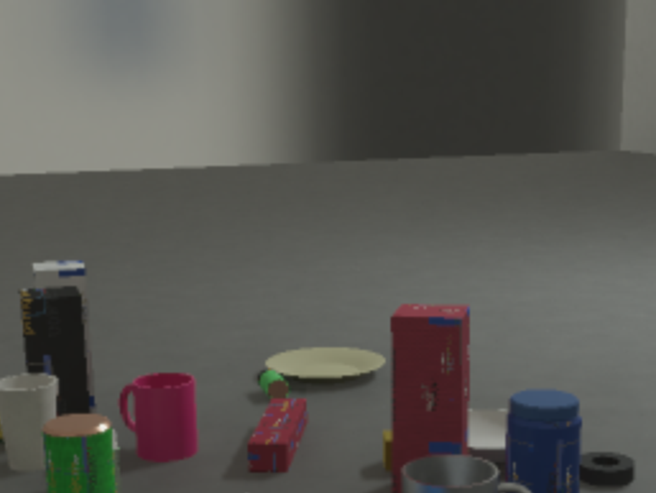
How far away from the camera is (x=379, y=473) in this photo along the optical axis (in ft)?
4.22

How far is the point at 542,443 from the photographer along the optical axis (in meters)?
1.07

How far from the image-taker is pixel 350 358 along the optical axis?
1.78 m

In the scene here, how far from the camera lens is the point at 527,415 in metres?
1.07

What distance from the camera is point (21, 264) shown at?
283.8cm

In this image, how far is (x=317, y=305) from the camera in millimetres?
2259

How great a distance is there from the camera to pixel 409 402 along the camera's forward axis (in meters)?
1.19
